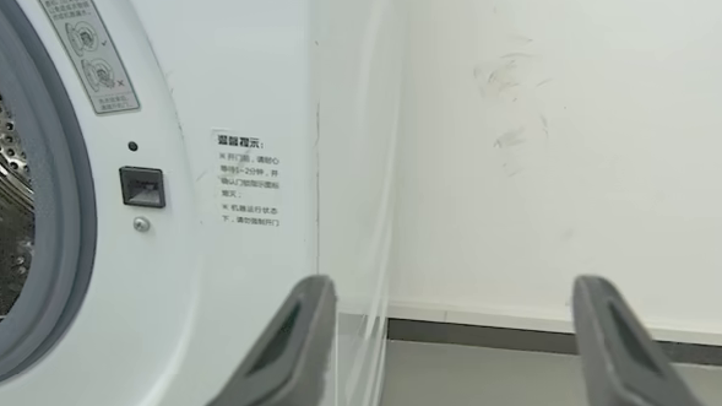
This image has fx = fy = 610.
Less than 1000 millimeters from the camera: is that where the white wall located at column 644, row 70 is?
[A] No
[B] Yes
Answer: [B]
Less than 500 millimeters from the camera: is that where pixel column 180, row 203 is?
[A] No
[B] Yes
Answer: [B]
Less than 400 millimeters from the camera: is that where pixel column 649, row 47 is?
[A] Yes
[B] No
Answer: [B]
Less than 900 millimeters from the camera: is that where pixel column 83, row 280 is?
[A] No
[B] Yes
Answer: [B]
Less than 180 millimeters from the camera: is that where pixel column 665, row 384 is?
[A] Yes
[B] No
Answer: [A]
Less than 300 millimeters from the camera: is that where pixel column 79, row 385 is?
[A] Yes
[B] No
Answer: [B]
